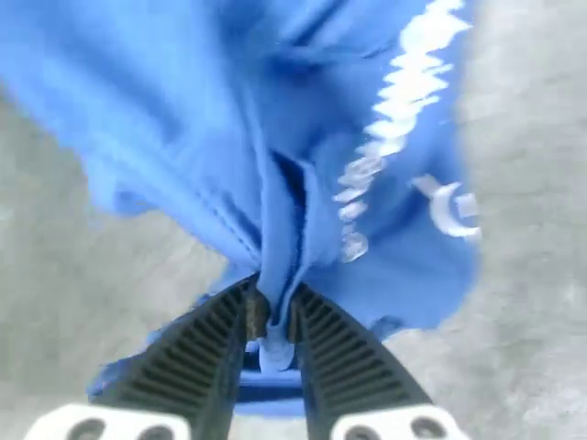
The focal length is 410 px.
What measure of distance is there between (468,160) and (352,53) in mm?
74

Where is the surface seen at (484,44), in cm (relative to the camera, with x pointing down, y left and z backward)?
(-7.9, -8.2, -18.6)

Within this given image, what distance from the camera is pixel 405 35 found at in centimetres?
17.2

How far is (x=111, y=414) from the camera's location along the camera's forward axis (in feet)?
0.24

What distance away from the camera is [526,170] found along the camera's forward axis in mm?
198

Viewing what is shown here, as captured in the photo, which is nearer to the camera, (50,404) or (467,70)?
(467,70)

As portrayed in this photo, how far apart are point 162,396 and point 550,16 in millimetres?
211

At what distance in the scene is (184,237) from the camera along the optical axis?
0.21 meters

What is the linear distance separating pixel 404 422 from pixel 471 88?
161 millimetres

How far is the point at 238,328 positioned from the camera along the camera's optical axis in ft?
0.36

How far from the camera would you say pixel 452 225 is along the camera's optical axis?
191mm

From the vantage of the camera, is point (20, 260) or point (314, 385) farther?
point (20, 260)

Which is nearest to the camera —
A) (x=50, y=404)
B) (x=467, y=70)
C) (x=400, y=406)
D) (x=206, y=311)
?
(x=400, y=406)

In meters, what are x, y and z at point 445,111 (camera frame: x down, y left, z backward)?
(-0.048, -0.063, -0.183)

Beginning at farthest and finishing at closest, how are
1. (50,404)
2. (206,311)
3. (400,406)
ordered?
(50,404) > (206,311) > (400,406)

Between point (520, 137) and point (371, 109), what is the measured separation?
2.98 inches

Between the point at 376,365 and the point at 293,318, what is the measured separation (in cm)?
3.3

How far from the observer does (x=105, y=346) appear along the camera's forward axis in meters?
0.22

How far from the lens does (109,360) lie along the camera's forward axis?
0.23m

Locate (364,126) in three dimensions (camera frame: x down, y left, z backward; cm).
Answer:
(-4.1, -2.7, -17.9)

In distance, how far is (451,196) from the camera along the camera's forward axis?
190 mm

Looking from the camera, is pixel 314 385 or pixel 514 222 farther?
pixel 514 222

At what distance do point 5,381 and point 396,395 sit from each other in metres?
0.23
